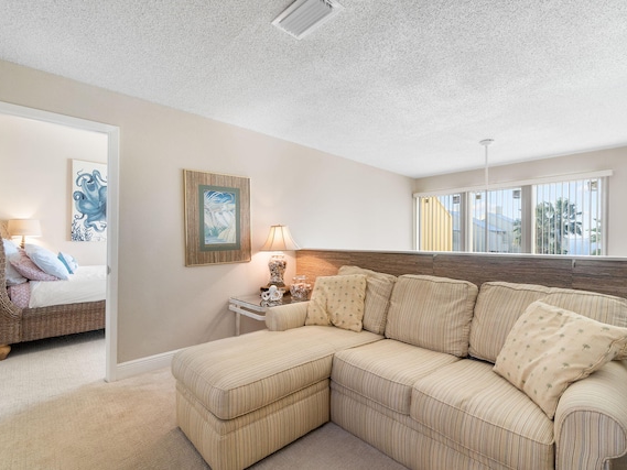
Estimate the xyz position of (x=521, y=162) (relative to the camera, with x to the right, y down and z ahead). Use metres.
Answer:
(3.09, -1.08, 4.64)

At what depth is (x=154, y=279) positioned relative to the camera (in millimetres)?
2889

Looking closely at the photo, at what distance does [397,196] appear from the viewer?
5.58 meters

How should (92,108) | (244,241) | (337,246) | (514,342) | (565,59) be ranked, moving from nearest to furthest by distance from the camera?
1. (514,342)
2. (565,59)
3. (92,108)
4. (244,241)
5. (337,246)

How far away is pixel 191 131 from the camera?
3.09 meters

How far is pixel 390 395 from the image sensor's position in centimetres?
165

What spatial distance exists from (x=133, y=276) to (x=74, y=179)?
3.18 m

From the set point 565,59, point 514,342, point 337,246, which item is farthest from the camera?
point 337,246

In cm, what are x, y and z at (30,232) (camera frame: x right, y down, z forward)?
(-371, -3, 441)

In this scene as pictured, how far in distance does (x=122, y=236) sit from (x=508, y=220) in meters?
5.07

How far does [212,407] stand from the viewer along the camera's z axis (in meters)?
1.58

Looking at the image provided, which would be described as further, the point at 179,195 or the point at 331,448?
the point at 179,195

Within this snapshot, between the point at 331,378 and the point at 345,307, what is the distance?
63 centimetres

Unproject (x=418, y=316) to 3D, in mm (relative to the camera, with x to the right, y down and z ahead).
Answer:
(720, 558, 2177)

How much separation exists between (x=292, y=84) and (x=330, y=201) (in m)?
2.10

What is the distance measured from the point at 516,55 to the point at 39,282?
15.1ft

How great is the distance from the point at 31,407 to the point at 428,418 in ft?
8.51

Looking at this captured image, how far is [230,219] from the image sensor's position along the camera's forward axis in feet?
11.0

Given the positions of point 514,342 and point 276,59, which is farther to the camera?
point 276,59

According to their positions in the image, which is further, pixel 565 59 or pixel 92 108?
pixel 92 108

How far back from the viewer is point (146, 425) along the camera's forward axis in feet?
6.73

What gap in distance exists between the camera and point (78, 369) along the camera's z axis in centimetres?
293

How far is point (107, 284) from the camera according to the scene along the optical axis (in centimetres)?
268
